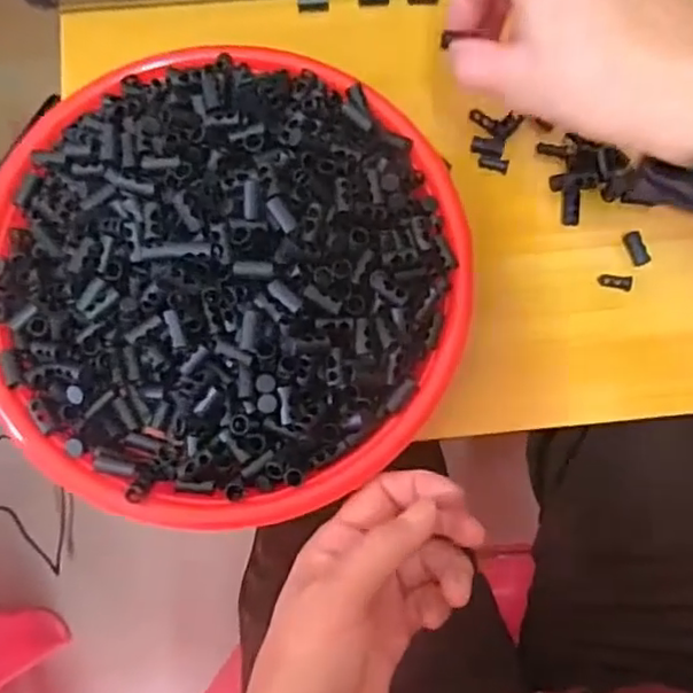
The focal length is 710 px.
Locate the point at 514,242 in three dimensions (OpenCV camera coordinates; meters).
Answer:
(0.091, -0.056, 0.379)

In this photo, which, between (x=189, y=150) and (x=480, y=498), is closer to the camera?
(x=189, y=150)

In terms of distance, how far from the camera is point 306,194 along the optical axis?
33.1 cm

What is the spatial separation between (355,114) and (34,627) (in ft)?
2.21

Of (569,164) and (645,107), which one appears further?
(569,164)

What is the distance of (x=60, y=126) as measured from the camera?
36.1cm

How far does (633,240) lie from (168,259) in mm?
239

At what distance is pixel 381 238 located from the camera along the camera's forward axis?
1.123 feet

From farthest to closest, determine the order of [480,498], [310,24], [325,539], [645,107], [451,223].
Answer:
1. [480,498]
2. [310,24]
3. [451,223]
4. [325,539]
5. [645,107]

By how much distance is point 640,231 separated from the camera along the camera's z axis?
370 mm

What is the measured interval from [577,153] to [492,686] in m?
0.35

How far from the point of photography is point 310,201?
1.086ft

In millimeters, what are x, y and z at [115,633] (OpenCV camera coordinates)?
(-267, 334, 836)

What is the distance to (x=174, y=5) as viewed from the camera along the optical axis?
1.339ft

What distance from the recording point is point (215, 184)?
334 mm

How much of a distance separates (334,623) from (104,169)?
23.4cm

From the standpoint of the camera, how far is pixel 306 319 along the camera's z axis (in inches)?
13.11

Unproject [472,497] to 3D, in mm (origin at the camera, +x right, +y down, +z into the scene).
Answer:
(156, 187, 866)

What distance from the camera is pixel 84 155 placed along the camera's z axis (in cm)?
35.1

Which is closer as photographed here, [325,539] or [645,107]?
[645,107]

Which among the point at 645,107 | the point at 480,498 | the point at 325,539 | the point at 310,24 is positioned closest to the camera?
the point at 645,107

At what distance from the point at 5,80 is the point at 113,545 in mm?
520

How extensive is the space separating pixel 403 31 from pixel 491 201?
113 millimetres
